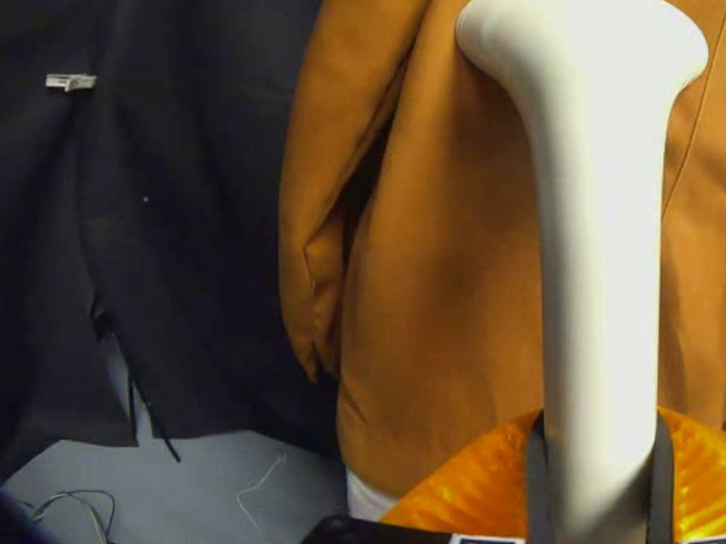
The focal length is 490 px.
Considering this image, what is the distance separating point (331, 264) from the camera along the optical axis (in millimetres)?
286

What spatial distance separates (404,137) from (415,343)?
0.373ft

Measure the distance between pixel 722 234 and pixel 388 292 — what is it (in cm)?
16.3

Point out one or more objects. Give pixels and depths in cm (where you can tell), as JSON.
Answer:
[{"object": "garment steamer", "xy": [594, 249], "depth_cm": 10.4}, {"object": "brown shirt", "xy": [713, 100], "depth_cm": 16.0}, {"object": "pale grey floor", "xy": [146, 503]}]

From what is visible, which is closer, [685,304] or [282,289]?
[685,304]

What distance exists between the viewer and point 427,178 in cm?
21.0

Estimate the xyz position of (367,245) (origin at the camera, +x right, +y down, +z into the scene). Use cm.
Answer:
(0.2, -1.4, 23.4)

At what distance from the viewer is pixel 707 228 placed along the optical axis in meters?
0.180

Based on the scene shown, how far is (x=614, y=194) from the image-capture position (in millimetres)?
103

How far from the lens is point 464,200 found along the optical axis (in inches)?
8.27

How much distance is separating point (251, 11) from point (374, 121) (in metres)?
0.527

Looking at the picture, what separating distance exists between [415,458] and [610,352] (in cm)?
21.1

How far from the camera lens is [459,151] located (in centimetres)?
20.2

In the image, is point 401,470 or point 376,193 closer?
point 376,193

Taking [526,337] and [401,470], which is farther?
[401,470]

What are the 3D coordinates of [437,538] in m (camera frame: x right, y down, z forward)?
(0.006, 0.057, 0.079)

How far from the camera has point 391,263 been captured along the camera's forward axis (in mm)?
230

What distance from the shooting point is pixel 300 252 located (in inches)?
11.10
